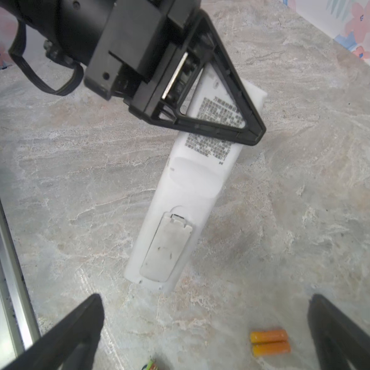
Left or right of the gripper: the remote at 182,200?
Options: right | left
left
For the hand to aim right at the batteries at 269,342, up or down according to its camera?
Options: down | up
down
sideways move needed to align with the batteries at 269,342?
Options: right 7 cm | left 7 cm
right 7 cm
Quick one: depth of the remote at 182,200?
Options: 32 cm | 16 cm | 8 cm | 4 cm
16 cm
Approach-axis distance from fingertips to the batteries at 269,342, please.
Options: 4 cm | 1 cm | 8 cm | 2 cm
8 cm
